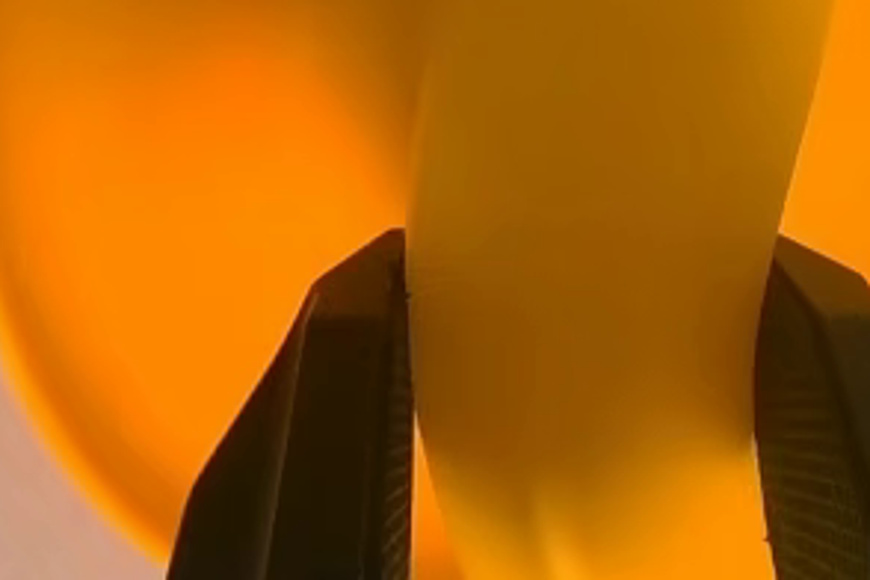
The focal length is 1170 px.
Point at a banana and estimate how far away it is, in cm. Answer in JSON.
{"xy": [634, 22], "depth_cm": 10.4}
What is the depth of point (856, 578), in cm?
8.7
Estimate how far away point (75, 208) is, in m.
0.15
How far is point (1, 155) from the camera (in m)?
0.14
